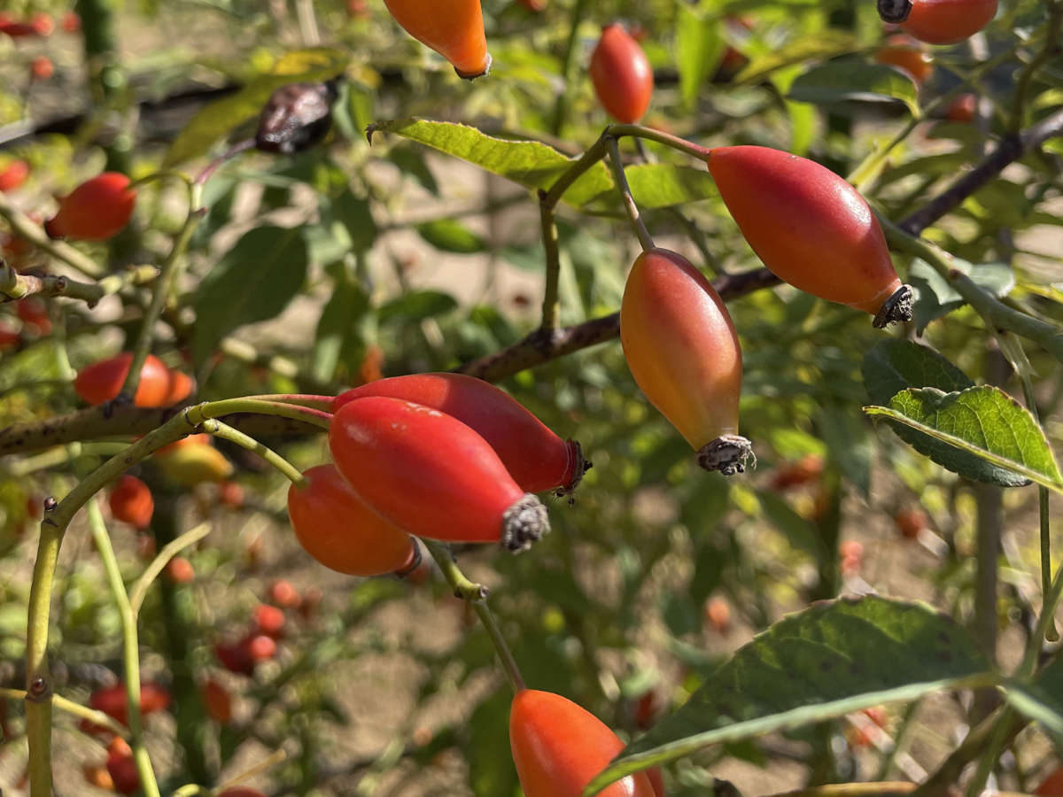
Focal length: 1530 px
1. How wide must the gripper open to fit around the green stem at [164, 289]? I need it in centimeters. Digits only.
0.2
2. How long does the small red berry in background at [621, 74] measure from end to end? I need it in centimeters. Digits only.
1.6
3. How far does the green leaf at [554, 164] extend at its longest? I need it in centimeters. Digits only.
4.0
